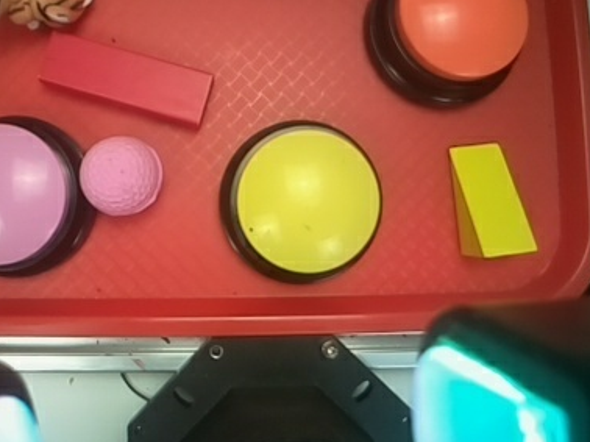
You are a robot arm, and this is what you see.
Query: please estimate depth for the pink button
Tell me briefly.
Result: It's 0.230 m away.
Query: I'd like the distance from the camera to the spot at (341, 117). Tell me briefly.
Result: About 0.287 m from the camera.
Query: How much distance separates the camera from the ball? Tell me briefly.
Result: That's 0.235 m.
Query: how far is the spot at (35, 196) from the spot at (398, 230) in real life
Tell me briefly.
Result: roughly 0.190 m
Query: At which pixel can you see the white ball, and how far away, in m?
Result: This photo doesn't show any white ball.
